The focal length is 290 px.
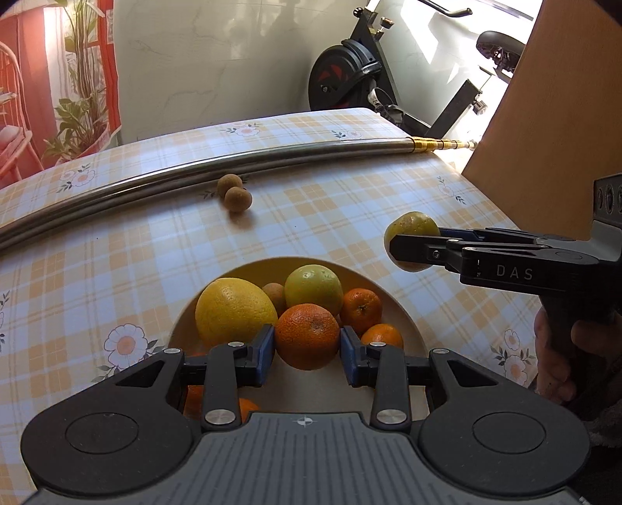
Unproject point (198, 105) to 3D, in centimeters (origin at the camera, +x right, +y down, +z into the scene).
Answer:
(-51.4, -75.8, 117.9)

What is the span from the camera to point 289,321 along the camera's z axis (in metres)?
0.135

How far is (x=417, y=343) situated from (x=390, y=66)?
53.36 inches

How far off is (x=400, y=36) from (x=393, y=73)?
0.206 metres

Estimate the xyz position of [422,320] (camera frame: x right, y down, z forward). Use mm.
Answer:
(111, 54, 257)

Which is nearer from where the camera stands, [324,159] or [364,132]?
[324,159]

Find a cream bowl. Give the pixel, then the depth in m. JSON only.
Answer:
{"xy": [407, 322], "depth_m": 0.222}

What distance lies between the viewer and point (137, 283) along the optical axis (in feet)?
0.746

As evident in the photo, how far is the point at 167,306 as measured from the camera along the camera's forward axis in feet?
0.726

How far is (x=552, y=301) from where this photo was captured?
0.116 meters

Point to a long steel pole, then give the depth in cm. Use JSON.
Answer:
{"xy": [233, 164], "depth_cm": 32.2}

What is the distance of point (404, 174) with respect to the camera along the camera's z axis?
0.416 m

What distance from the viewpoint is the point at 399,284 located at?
280 millimetres

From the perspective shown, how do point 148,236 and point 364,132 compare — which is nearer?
point 148,236

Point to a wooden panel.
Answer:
(552, 116)

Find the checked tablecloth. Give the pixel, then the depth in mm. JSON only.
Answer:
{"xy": [116, 264], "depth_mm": 235}

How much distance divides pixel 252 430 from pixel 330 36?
1688 mm

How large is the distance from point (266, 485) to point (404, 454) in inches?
1.09

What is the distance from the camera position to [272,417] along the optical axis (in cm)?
6.1

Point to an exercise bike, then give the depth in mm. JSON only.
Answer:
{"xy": [350, 81], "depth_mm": 1014}

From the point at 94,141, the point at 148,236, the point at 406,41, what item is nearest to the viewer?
the point at 148,236

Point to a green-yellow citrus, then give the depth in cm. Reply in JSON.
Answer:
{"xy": [313, 288], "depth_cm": 20.6}

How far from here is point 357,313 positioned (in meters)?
0.217
